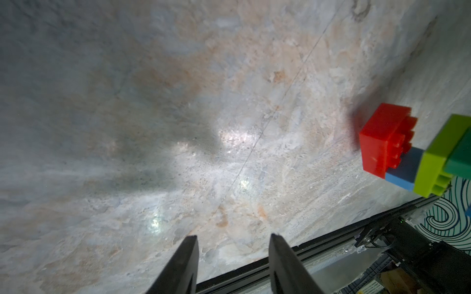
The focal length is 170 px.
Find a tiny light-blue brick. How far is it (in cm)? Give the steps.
Location: (401, 176)
Opposite edges: (398, 185), (407, 152)
Size in pixels = √((407 - 398)² + (185 - 152)²) = 34 px
Physical size ≈ 3.0 cm
Depth = focal length × physical size / size in pixels = 170 × 3.0 / 34 = 15.0 cm
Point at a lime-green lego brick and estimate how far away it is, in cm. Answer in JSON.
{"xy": [427, 173], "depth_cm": 13.1}
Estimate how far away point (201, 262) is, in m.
0.171
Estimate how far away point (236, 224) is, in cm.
16.1
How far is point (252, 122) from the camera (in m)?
0.108
